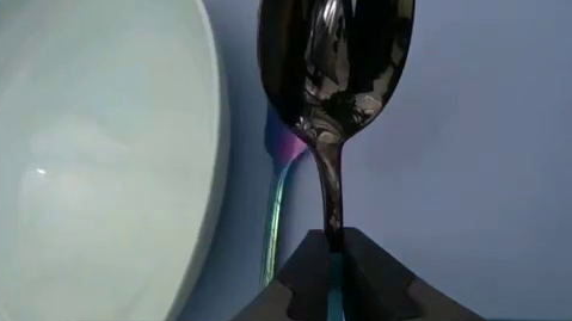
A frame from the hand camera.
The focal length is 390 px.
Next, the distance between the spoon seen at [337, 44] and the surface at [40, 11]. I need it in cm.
23.3 cm.
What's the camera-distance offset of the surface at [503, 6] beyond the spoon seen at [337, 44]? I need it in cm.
3.6 cm.
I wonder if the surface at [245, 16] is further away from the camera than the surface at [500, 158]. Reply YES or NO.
YES.
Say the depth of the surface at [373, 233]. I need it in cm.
13.7 cm.
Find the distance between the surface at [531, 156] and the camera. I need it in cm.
11.9 cm.
